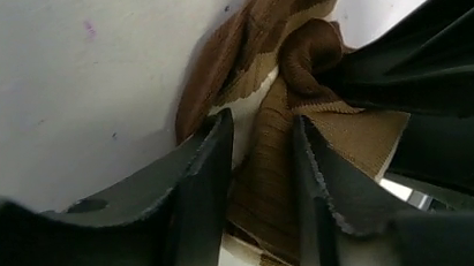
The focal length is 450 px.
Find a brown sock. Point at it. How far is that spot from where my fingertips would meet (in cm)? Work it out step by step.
Where the fingertips would meet: at (258, 123), depth ≈ 14.9 cm
Brown sock: at (256, 67), depth ≈ 15.1 cm
Forward = object depth - fingertip depth = 15.1 - 14.9 = 0.2 cm
Right of the fingertips ≈ -0.1 cm
Down from the fingertips ≈ -1.8 cm
Distance = √(forward² + right² + down²) = √(0.2² + (-0.1)² + (-1.8)²) = 1.8 cm
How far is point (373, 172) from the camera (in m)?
0.148
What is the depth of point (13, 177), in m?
0.102
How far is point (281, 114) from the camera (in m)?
0.156
